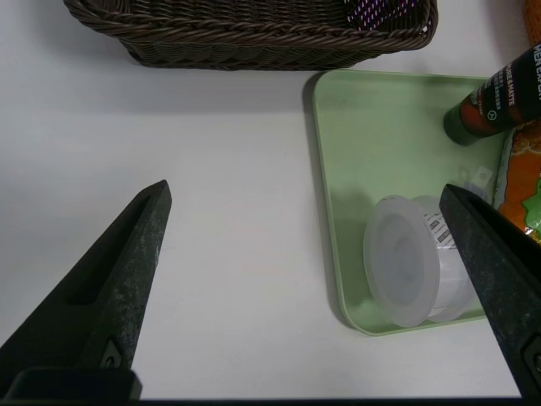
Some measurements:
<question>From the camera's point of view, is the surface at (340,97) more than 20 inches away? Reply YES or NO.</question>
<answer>NO</answer>
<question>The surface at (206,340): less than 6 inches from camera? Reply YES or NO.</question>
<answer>NO</answer>
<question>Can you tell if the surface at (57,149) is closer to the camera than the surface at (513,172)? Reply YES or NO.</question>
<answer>YES</answer>
